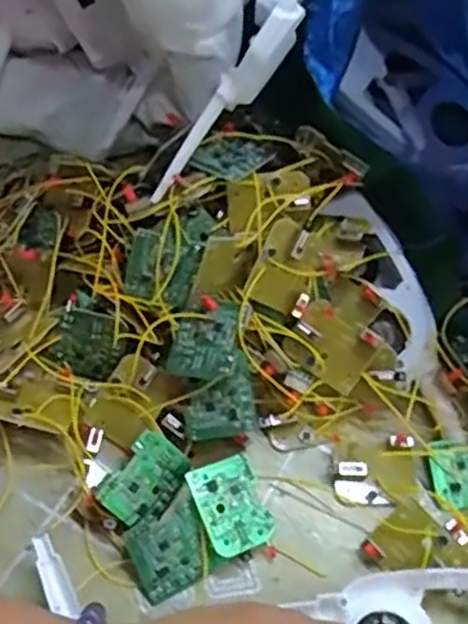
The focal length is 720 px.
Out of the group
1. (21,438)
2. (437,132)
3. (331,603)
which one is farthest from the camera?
(437,132)

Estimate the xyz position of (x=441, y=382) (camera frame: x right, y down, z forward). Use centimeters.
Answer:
(10.5, 3.6, 36.3)

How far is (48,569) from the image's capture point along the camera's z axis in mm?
306

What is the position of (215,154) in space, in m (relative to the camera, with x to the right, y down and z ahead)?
(-0.010, -0.080, 0.370)

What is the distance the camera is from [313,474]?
1.178 ft

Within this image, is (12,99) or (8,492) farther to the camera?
(12,99)

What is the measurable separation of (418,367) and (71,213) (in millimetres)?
201

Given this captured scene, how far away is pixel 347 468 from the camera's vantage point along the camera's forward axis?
35.2 centimetres

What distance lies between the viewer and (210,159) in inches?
14.37

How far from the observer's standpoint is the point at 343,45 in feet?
1.195

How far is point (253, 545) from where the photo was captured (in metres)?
0.326

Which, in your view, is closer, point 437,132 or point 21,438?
point 21,438

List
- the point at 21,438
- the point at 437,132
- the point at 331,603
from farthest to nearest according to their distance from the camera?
the point at 437,132, the point at 21,438, the point at 331,603

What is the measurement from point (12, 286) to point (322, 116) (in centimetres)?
18.6

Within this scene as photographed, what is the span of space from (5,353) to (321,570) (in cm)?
18.5

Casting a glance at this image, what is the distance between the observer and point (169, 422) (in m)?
0.355

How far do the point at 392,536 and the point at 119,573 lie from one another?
0.423 ft

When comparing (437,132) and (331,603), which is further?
(437,132)

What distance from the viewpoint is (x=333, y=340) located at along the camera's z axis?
1.190 ft

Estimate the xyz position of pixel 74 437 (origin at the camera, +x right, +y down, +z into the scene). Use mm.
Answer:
(-76, 60, 341)

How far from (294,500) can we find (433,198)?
0.655 ft

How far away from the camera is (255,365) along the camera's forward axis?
1.150 feet

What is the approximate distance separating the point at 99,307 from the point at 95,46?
0.529 feet
